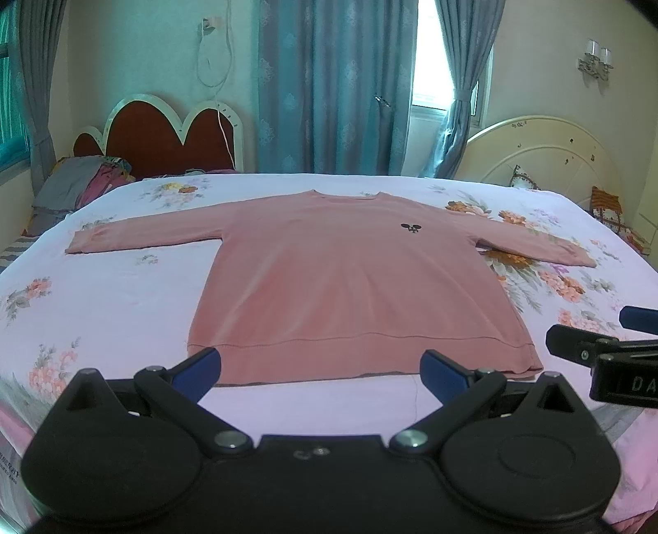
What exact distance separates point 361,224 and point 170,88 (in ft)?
5.507

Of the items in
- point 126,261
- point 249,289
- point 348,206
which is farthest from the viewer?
point 348,206

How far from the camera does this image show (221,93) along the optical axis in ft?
4.832

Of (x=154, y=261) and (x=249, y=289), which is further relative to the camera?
(x=154, y=261)

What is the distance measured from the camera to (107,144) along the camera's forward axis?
1.563 meters

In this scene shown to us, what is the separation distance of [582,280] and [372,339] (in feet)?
1.689

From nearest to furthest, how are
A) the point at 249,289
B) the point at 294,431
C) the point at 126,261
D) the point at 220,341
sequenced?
the point at 294,431
the point at 220,341
the point at 249,289
the point at 126,261

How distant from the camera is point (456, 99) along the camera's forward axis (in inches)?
52.91

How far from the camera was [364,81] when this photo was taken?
1357 millimetres

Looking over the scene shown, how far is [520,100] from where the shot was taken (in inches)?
52.97

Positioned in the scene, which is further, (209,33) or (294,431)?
(209,33)

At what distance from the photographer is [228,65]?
138.1 cm

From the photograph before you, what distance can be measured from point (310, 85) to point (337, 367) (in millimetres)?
1585

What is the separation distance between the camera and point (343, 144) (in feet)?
5.163

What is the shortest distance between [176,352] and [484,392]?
0.329 meters

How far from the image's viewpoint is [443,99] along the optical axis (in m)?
1.422

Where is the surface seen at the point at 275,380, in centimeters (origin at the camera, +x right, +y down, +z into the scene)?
(-4.7, 10.3, 30.1)

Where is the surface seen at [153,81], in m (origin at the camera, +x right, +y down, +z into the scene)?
(-1.053, -1.250, 1.396)

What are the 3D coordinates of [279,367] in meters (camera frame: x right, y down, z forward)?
(-0.045, 0.092, 0.315)

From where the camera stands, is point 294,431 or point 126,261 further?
point 126,261

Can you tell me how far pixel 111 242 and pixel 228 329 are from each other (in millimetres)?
396

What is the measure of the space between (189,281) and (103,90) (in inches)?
82.25

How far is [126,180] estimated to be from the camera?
5.027ft
